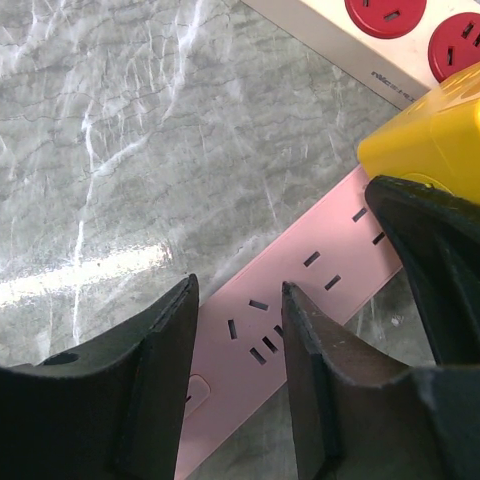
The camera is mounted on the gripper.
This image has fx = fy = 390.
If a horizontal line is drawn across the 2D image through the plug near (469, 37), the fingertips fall below it.
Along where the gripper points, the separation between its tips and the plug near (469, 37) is 9.9 cm.
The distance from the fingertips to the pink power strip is 4.1 cm.
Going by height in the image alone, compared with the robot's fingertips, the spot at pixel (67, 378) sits lower.
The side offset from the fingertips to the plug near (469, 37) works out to 9.9 cm to the right.
